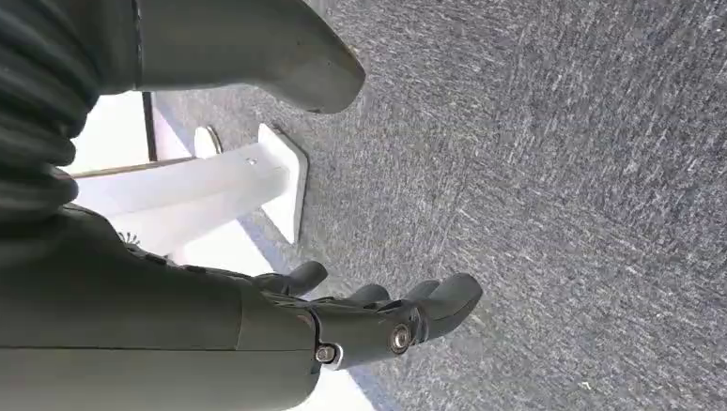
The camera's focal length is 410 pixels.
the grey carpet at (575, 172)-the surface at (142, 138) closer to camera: grey carpet at (575, 172)
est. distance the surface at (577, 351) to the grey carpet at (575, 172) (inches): 11.3
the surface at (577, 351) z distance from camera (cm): 63.1
